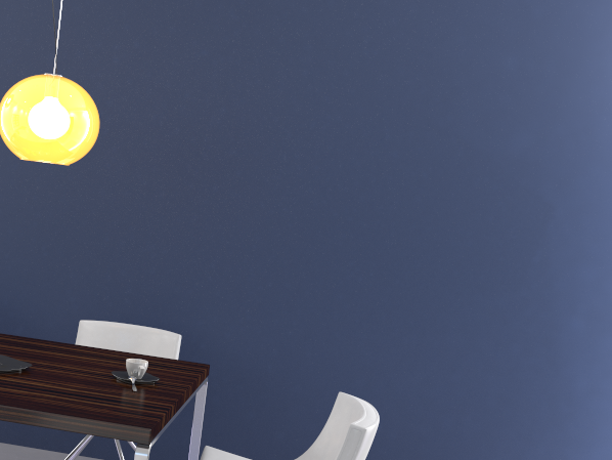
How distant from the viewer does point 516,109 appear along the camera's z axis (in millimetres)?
4608

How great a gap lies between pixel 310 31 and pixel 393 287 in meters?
1.36

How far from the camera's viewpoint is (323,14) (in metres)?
4.65

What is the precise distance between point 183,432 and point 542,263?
203 centimetres

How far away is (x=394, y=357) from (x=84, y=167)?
189 cm

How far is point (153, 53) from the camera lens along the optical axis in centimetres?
469

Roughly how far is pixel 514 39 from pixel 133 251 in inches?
86.1

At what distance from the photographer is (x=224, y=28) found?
15.3 ft

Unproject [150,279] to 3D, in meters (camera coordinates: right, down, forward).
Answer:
(-0.82, 0.26, 4.72)

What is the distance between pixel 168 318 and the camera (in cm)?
472

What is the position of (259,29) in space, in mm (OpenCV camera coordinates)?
(-240, -1020, 4661)

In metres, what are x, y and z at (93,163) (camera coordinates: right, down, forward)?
(-1.12, -0.35, 4.72)

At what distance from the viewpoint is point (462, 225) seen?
463 centimetres

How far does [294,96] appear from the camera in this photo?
184 inches

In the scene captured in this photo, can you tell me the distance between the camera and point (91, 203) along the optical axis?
472 cm

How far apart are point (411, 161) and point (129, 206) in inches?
57.9

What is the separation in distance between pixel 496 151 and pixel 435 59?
0.54 m

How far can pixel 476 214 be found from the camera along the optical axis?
4.63m
